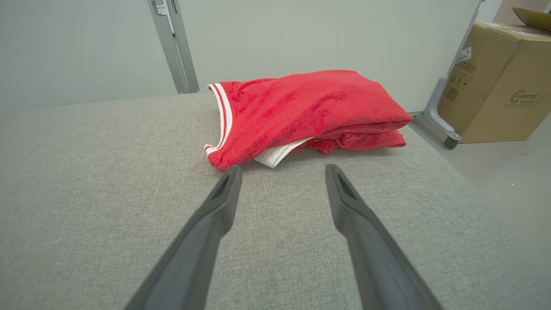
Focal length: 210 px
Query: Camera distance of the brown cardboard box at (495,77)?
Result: ~25.3in
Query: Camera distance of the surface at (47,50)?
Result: ~20.7in
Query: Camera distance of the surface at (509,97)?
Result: ~26.8in
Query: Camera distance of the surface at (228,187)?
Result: ~3.6in
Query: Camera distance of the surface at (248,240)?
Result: ~7.2in
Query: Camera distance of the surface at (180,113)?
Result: ~13.2in
